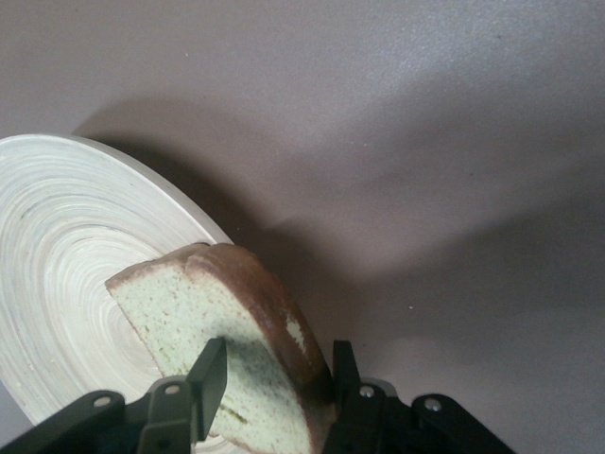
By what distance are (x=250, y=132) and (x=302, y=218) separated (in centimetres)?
5.1

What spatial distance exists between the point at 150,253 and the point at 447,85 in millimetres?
183

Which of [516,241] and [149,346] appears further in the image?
[149,346]

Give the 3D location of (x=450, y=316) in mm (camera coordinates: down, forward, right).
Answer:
(42, 173, 69)

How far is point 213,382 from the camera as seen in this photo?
13.9cm

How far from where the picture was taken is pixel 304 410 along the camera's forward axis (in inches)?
5.53

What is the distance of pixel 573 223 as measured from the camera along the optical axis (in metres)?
0.14

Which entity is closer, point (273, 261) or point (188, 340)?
point (188, 340)

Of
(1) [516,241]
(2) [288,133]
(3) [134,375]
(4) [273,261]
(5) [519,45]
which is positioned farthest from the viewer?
(3) [134,375]

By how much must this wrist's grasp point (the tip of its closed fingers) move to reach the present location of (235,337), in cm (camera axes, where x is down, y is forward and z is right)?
(-1.6, -1.6, -1.7)

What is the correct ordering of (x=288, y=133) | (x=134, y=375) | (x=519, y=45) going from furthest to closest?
(x=134, y=375) > (x=288, y=133) > (x=519, y=45)

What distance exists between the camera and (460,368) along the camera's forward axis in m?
0.18

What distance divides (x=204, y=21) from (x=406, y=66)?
0.10 m

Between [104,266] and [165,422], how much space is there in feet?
0.60

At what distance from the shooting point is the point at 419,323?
181mm

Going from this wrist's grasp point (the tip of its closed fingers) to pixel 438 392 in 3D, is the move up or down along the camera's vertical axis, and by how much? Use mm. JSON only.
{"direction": "down", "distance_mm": 26}

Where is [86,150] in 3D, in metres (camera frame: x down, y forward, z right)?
(-0.039, 0.180, -0.109)

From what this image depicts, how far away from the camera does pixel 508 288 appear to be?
0.16m

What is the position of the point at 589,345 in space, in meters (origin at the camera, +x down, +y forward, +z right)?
(0.049, 0.153, 0.120)

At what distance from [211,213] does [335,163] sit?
0.271ft

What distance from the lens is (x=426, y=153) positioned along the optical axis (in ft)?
0.50

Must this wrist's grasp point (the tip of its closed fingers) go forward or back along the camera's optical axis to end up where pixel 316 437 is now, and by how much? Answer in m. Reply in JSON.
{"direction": "back", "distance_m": 0.019}

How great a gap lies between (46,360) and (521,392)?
0.35 meters

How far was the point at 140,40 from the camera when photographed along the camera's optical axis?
0.631 ft

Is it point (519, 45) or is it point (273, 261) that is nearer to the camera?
point (519, 45)

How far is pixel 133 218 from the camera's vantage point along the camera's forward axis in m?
0.21

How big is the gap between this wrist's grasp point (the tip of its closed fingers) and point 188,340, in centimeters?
4.9
